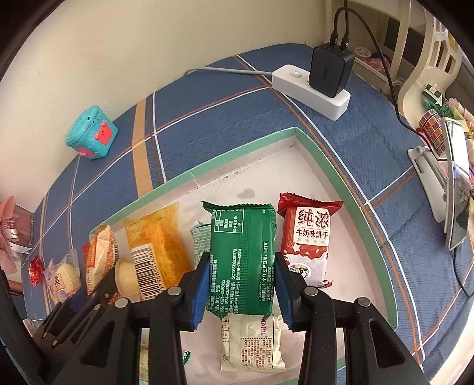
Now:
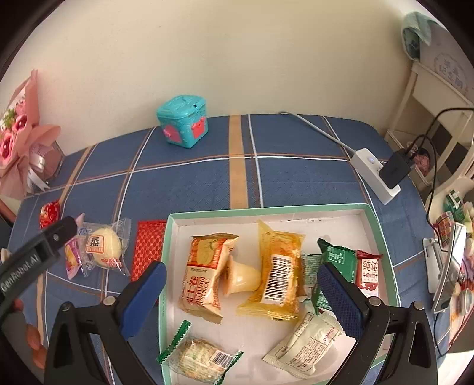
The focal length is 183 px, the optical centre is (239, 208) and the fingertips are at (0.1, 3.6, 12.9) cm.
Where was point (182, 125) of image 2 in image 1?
[85, 142]
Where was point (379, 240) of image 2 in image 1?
[329, 172]
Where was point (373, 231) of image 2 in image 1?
[317, 161]
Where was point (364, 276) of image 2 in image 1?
[300, 235]
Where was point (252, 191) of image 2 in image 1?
[155, 173]
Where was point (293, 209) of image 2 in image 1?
[189, 174]
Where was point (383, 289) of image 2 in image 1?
[357, 239]
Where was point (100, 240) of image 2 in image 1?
[59, 277]
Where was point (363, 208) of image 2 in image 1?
[292, 134]
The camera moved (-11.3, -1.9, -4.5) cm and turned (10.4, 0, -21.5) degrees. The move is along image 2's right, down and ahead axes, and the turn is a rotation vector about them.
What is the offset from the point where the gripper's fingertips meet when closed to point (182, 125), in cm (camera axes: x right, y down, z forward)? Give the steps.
Same point in image 1: (85, 142)
Lens distortion: too large to triangulate
Estimated depth ≈ 28.7 cm
Right of the camera ≈ -10.2 cm
Down from the camera ≈ -14.8 cm
Offset = (right, down, depth) - fingertips = (-10.2, -14.8, 28.7) - (0.1, 3.6, 12.9) = (-10.3, -18.4, 15.8) cm
Between the fingers? no
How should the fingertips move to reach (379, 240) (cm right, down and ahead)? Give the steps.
Same point in image 1: (329, 172)
Lens distortion: too large to triangulate
Estimated depth ≈ 20.4 cm
Right of the camera ≈ 20.1 cm
Down from the camera ≈ 4.6 cm
Offset = (right, down, depth) - fingertips = (20.1, 4.6, 20.4) - (0.1, 3.6, 12.9) = (20.0, 1.0, 7.5) cm
Between the fingers? no
